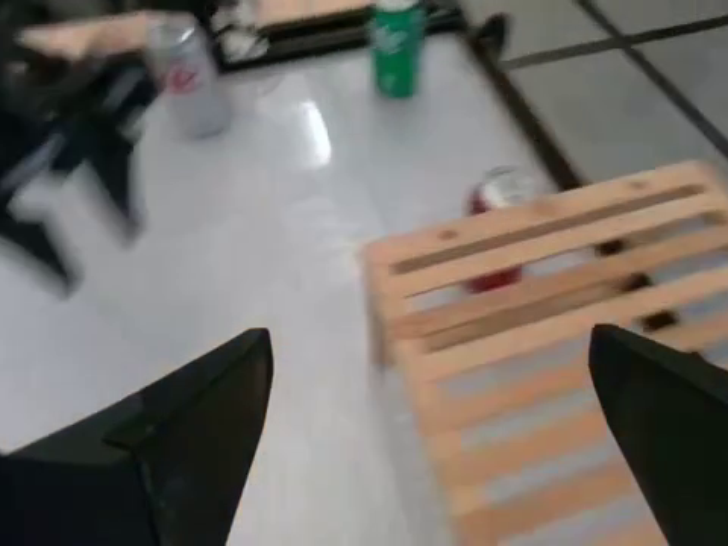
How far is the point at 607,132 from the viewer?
1.762m

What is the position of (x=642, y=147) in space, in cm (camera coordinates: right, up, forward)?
(99.7, 44.9, 171.6)

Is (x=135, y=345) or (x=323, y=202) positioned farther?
(x=323, y=202)

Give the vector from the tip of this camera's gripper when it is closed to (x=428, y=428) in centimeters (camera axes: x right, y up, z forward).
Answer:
(1.7, -5.9, 13.8)

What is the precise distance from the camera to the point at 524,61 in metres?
1.978

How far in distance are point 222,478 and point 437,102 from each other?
61.7 cm

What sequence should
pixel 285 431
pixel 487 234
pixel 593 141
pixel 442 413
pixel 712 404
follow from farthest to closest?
1. pixel 593 141
2. pixel 285 431
3. pixel 487 234
4. pixel 442 413
5. pixel 712 404

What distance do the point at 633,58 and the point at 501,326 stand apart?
216.3 centimetres

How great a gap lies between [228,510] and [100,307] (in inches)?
18.62

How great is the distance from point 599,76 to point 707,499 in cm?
220.5

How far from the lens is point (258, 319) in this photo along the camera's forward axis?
481 millimetres

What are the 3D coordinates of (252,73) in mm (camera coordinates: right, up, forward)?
(-151, 272, 681)

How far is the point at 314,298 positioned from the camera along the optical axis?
0.490m

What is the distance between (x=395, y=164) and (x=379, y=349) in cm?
25.3

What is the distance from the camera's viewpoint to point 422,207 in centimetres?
54.3

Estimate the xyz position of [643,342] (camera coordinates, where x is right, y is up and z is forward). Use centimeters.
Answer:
(5.3, -1.3, 9.1)

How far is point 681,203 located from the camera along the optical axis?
0.315 m

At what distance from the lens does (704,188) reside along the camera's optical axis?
1.056ft

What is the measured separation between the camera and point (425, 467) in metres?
0.402

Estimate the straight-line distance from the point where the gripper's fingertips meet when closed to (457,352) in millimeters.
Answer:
166

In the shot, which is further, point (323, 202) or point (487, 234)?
point (323, 202)

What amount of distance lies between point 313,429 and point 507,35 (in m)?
0.582

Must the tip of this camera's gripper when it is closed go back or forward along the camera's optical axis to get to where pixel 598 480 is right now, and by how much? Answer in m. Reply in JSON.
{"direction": "forward", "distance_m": 0.123}

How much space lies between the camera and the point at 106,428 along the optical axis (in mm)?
67

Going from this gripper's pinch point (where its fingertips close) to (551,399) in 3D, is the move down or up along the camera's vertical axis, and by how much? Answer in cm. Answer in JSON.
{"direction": "down", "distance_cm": 4.8}

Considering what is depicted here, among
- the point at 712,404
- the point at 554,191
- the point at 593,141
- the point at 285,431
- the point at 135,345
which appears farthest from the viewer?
the point at 593,141

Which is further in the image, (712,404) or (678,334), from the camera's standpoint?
(678,334)
